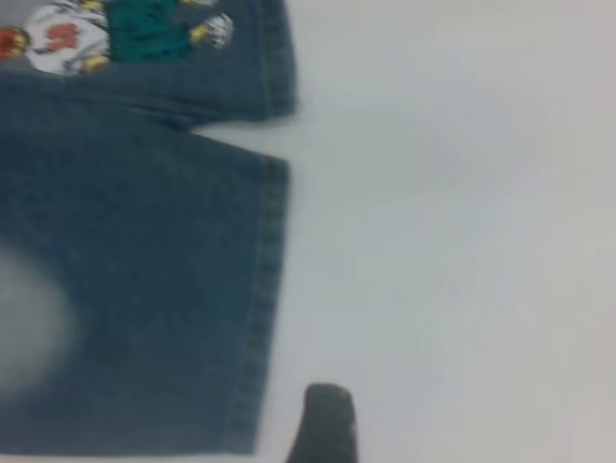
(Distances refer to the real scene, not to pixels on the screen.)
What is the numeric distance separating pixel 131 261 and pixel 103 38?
0.165 m

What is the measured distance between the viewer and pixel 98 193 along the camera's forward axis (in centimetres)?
47.9

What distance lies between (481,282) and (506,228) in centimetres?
3.9

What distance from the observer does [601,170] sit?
1.599 feet

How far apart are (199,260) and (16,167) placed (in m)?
0.134

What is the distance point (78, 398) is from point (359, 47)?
293 millimetres

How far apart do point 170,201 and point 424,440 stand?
0.213 meters

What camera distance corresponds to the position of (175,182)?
1.584 ft

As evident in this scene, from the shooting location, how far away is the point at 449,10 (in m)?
0.526

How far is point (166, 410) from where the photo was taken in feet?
1.447

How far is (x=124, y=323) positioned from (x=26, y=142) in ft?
0.452

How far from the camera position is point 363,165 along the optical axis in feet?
1.611

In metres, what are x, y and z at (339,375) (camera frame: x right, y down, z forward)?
(0.019, 0.086, 0.448)

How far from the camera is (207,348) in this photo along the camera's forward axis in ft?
1.481

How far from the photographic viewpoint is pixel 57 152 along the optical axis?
1.594ft

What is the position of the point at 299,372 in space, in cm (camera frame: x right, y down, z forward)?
(-0.5, 8.4, 44.9)

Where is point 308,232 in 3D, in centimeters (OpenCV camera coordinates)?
(0.0, 0.0, 47.7)

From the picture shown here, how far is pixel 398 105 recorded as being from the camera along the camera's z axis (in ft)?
1.654
